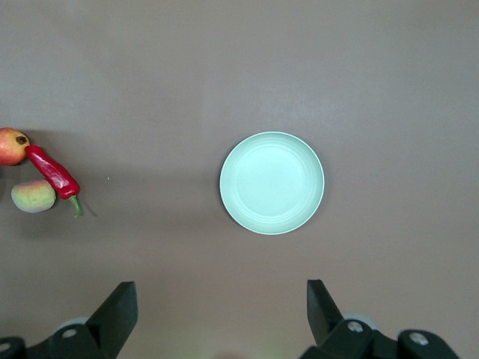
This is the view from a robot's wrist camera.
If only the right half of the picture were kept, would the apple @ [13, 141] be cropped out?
yes
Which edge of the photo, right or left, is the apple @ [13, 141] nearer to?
left
